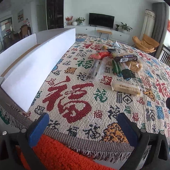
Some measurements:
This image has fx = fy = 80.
Operator: What's the distance to the white box at (x=32, y=67) from the camera position? A rough figure will do. Answer in a sentence.
Robot: It's about 153 mm away.
Operator: Depth reading at point (x=119, y=128)? A rough figure will do. Tell me briefly.
Robot: Close to 141 mm.
Operator: Depth-wise, which is further back, point (x=36, y=68) or point (x=71, y=48)? Tell me briefly.
Robot: Point (x=71, y=48).
